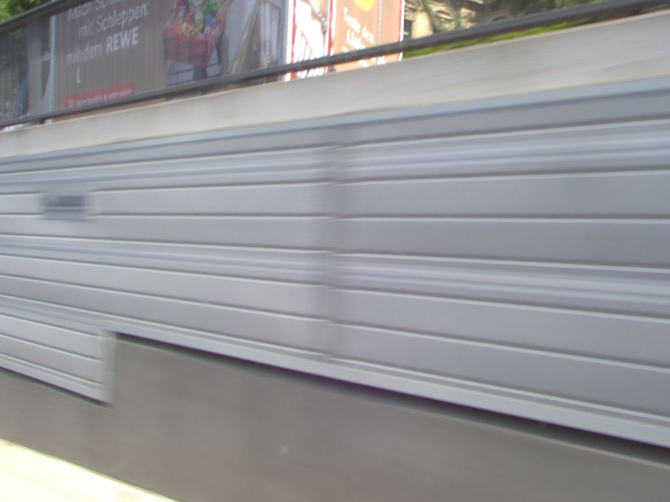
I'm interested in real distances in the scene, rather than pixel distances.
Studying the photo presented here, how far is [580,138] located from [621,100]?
179mm

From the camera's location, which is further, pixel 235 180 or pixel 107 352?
pixel 107 352

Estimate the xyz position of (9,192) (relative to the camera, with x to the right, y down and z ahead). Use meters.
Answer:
(-2.78, -0.48, 4.41)

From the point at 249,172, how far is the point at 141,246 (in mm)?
1047

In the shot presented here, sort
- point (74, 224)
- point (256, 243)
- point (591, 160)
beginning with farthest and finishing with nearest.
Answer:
point (74, 224)
point (256, 243)
point (591, 160)

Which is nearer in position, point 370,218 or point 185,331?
point 370,218

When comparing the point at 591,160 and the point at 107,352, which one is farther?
the point at 107,352

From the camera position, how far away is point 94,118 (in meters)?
3.79

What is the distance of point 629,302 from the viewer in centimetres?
177

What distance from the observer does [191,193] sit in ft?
10.1

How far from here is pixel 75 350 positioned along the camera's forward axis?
12.5 feet

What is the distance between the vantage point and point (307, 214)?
2587 millimetres

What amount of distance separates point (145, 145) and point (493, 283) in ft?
8.00

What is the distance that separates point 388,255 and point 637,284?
1.02 meters

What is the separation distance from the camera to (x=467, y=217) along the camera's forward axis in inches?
82.5

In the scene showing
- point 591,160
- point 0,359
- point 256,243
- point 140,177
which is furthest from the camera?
point 0,359

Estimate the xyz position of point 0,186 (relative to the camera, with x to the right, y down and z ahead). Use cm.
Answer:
(-292, -54, 451)

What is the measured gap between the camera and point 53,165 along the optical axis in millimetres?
4022

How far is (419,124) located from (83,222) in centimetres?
274

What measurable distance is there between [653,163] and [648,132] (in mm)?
109

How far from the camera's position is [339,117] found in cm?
254

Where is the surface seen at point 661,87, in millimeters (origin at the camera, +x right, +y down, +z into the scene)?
(1153, -556, 1721)

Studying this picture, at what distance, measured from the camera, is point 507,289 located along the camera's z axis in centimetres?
201
